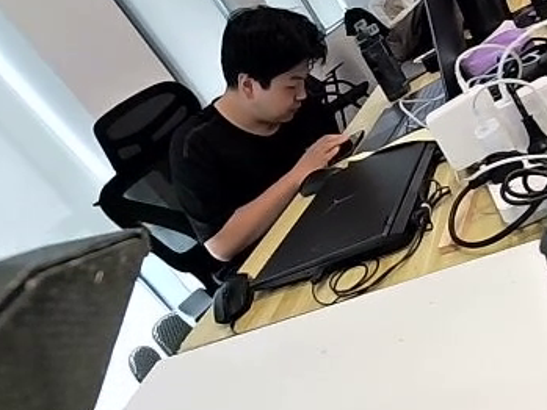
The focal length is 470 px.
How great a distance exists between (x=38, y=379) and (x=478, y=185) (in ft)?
1.59

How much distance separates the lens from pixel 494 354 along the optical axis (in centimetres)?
31.4

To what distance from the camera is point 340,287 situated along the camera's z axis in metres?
0.56

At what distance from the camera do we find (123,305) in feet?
0.30

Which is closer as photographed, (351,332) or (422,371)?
(422,371)

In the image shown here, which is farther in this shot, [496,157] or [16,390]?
[496,157]

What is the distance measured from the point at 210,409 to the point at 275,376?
8.1 cm

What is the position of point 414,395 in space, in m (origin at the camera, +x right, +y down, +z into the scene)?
(0.102, 0.138, 0.332)

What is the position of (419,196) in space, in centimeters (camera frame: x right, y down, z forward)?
(18.7, -1.1, 59.2)

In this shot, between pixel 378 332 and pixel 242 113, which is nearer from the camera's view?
pixel 378 332

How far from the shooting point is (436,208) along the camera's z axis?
1.889 feet

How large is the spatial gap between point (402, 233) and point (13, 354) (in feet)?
1.65

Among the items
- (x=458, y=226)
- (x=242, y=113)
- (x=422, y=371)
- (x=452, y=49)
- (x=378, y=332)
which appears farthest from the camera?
(x=242, y=113)

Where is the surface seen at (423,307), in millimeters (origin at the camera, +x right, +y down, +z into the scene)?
(134, 92, 409)

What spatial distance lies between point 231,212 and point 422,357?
0.78m

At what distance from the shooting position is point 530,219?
1.365 feet

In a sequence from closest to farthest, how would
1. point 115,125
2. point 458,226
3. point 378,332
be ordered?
point 378,332, point 458,226, point 115,125

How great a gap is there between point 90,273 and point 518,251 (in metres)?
0.39

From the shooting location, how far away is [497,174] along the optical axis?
18.27 inches

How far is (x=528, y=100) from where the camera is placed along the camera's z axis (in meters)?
0.45

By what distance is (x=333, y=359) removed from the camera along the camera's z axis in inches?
17.15

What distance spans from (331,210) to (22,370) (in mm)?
693

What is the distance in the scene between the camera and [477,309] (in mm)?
362
